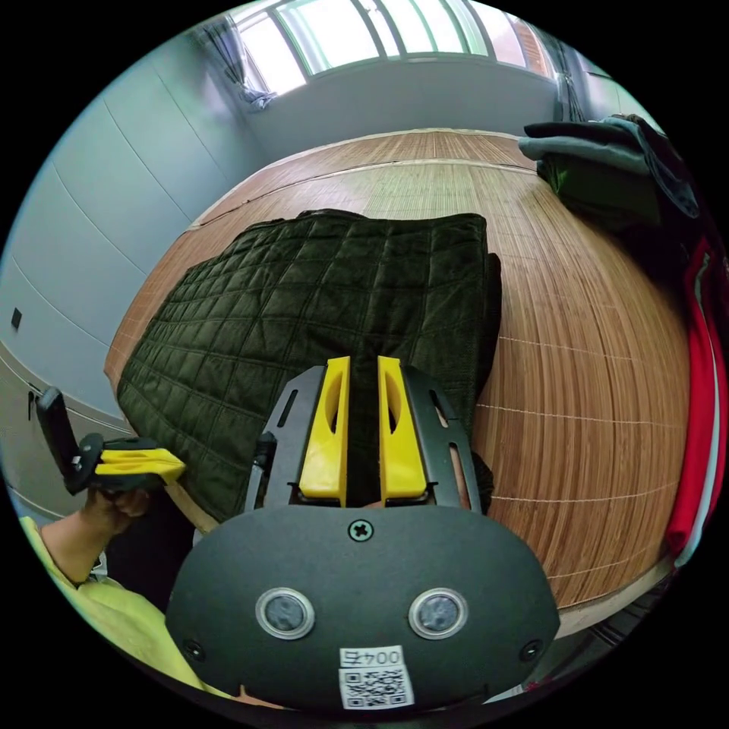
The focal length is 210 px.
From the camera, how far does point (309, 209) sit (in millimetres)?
440

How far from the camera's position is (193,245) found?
26.34 inches

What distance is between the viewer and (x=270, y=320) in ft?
0.76

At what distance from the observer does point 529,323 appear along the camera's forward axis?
195 mm

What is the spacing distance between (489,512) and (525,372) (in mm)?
138

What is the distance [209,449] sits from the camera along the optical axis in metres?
0.17

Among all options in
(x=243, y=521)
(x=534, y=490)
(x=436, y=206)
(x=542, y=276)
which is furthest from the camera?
(x=436, y=206)

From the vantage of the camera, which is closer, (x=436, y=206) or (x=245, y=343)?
(x=245, y=343)

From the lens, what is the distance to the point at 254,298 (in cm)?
26.1

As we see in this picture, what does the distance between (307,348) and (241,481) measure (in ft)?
0.46

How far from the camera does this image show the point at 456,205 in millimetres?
319

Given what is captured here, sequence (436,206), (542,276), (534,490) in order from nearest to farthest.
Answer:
(534,490), (542,276), (436,206)

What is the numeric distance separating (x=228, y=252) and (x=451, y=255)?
0.46 metres

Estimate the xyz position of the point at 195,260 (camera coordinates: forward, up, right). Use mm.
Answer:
(551, 395, -613)

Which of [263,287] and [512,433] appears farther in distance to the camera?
[263,287]

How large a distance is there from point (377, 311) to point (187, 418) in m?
0.25

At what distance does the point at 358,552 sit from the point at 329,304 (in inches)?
8.47

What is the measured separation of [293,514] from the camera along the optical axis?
4.8 cm

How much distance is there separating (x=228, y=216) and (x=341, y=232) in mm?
859

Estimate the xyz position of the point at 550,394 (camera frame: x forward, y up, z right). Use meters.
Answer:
(0.160, -0.024, 0.183)

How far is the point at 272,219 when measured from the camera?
480 millimetres

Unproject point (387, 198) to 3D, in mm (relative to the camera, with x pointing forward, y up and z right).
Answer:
(377, 380, 49)

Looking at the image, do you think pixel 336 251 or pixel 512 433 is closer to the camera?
pixel 512 433
